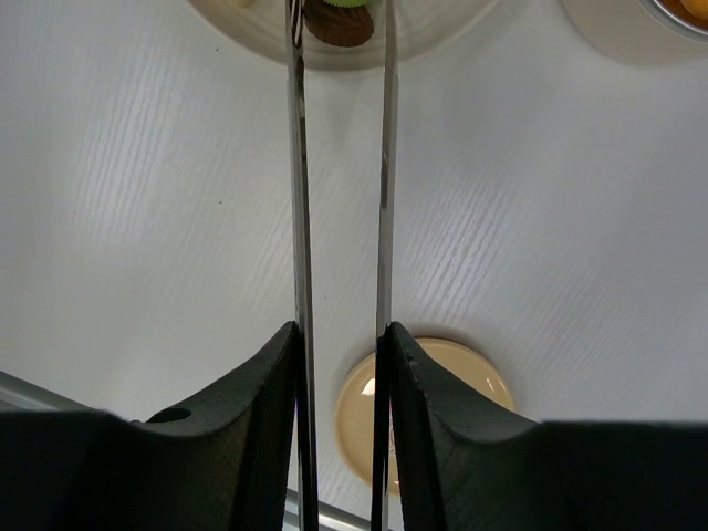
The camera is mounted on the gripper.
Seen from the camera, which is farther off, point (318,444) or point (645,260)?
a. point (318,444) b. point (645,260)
a. point (318,444)
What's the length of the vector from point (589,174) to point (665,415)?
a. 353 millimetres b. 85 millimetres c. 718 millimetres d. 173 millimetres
d. 173 millimetres
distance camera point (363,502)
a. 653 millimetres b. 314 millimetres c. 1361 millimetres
b. 314 millimetres
